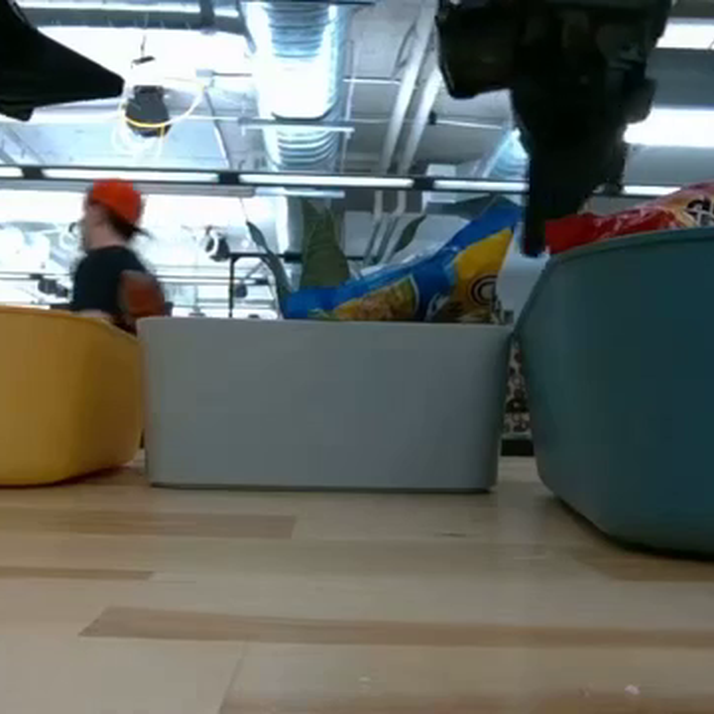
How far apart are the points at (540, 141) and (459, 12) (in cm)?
7.6
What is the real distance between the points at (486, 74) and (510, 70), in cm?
1.3
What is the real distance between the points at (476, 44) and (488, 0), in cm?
2.3
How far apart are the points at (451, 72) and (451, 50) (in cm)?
2.3
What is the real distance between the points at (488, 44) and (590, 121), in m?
0.067
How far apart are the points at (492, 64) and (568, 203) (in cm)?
9.5
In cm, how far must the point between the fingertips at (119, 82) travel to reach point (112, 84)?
0.7
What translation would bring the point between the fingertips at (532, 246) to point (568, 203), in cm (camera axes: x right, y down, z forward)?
1.3, -1.9, -1.5
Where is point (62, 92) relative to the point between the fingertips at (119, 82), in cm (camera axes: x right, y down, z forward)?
-2.8, 1.1, -1.4
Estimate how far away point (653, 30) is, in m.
0.251
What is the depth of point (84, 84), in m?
0.372
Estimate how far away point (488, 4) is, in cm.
31.7
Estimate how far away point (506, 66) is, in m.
0.358
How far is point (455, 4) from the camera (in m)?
0.323
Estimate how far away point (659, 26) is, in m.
0.248
